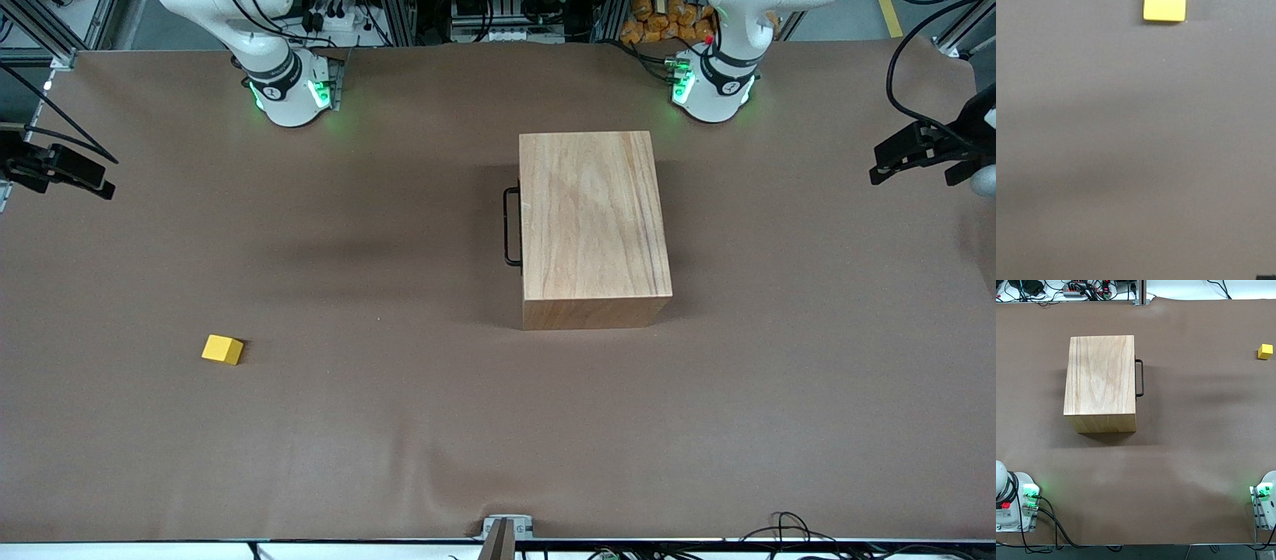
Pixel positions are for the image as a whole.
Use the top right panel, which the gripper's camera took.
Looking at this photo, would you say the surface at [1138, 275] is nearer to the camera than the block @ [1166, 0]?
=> Nope
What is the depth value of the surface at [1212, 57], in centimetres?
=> The surface at [1212, 57] sits about 59.3 cm away.
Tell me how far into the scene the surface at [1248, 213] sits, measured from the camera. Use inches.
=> Its depth is about 25.4 in.
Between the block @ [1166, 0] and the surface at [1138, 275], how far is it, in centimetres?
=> Estimated: 39.9 cm.
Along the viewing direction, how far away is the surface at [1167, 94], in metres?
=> The surface at [1167, 94] sits about 0.609 m away.
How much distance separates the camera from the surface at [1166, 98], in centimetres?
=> The depth is 61.0 cm.
